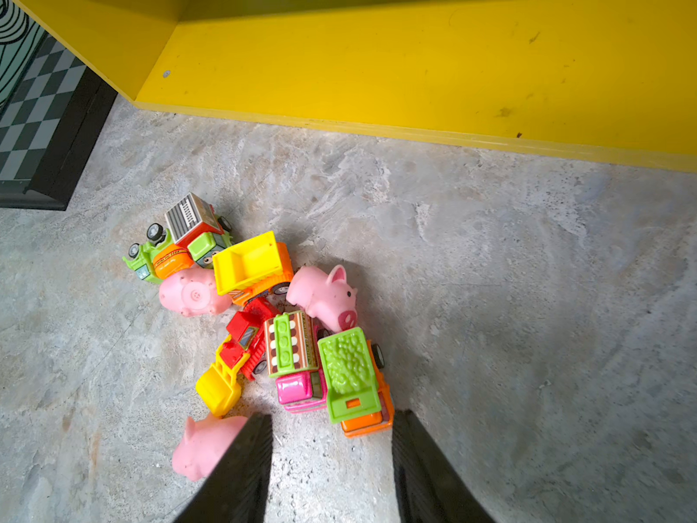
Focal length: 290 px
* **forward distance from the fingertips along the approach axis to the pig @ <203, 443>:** 4 centimeters.
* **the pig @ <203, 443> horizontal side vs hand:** Left.
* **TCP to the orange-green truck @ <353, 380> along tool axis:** 4 centimeters.
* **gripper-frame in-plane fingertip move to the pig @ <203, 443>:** Left 7 centimeters, then down 7 centimeters.
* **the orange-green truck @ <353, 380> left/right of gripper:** Right.
